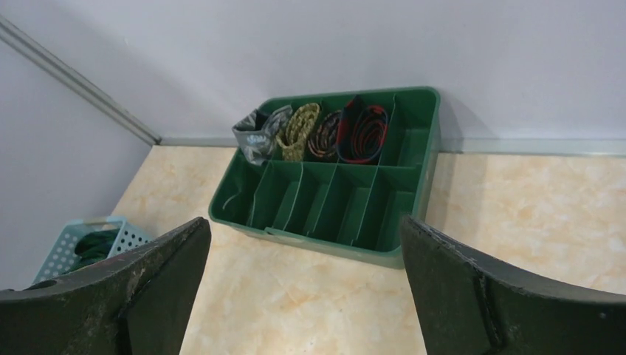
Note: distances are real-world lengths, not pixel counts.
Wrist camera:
Query: Now find how far point (100, 51) is from point (352, 221). Use a full sentence.
Result: The estimated distance from point (100, 51) to point (352, 221) is 568 mm.
Query: Is the distance from the camera to point (100, 51) greater than the distance to point (417, 66)? (yes/no)
Result: yes
Query: Checking: how far is point (187, 21) from my camera right now? Use a full sentence.
Result: Looking through the camera, point (187, 21) is about 458 mm away.
